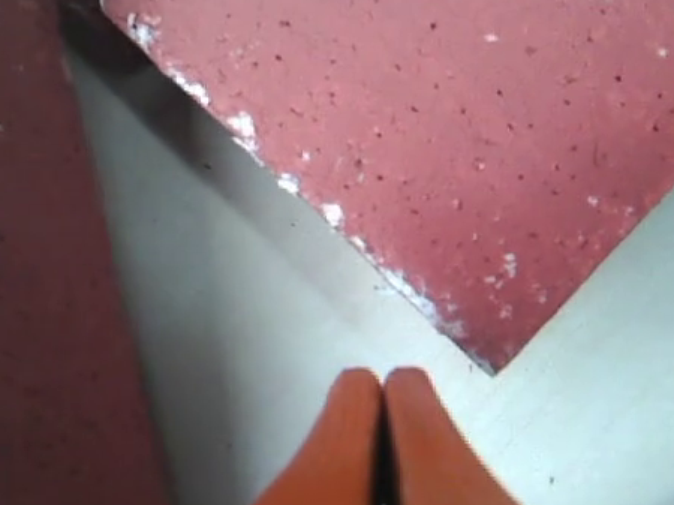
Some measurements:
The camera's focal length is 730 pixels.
Depth to the surface at x=237, y=307, please. (Unit: mm) Digits only.
=> 196
How far back from the lens is the surface at x=462, y=390 (mm)? Digits only.
=> 183
What is the depth value of the surface at x=108, y=132 (mm)? Digits only.
=> 209
Give the depth of the surface at x=234, y=251 relative to the camera. (Unit: mm) Digits only.
=> 198
Camera-to-surface at x=661, y=415 range (mm)? Digits only.
=> 174
From the viewpoint of this shot, is the surface at x=193, y=346 under 100 millimetres away?
=> No.
Distance, the surface at x=193, y=346 to the surface at x=462, y=390 (mm)? Digits only.
=> 70
What distance is the surface at x=496, y=469 from the camera at (mm)? Digits only.
=> 179
